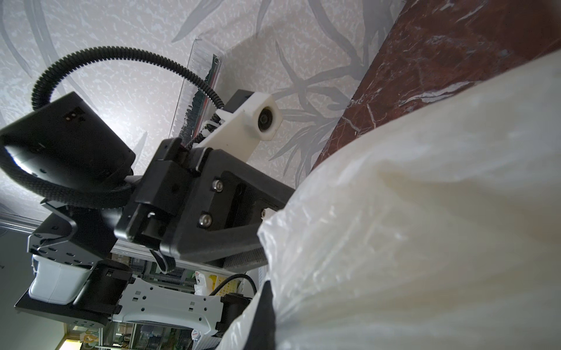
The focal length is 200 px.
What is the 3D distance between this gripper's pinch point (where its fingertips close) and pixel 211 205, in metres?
0.06

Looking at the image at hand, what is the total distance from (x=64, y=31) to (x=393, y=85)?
2.363ft

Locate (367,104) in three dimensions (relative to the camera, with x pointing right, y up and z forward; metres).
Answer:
(0.205, 0.147, 0.432)

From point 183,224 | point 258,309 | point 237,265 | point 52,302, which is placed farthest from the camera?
point 52,302

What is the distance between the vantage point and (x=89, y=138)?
5.45 inches

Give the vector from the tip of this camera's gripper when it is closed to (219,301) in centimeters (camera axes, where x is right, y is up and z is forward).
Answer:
(-12.6, -21.9, 35.8)

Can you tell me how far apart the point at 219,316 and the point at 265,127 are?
1.425ft

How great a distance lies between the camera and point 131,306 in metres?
0.37

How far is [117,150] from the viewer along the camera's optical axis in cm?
15.6

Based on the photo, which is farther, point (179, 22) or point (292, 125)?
point (292, 125)

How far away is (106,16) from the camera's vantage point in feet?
1.44

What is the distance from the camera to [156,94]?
52.0 centimetres

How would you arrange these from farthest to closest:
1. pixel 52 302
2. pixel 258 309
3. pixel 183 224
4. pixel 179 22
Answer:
pixel 179 22
pixel 52 302
pixel 183 224
pixel 258 309

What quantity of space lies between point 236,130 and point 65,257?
0.20m

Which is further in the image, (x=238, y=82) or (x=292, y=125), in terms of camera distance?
(x=292, y=125)

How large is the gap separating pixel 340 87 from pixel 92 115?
548mm

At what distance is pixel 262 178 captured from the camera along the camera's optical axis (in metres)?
0.12

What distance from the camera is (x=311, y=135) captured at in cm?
60.8

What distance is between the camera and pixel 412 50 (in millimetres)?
359

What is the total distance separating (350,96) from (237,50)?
32.6 cm

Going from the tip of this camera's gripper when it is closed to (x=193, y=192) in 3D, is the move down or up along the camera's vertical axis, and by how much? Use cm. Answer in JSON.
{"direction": "up", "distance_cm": 4.1}

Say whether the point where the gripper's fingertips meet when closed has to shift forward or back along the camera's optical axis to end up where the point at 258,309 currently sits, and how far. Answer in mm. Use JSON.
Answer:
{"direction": "back", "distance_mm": 21}

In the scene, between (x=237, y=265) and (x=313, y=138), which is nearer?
(x=237, y=265)

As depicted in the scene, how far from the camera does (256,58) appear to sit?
0.50 m

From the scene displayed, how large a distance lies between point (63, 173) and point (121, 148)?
0.129 ft

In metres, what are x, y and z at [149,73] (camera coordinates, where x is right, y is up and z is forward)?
(-0.315, 0.243, 0.497)

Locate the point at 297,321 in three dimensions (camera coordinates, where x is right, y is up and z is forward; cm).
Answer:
(0.8, -4.7, 6.8)
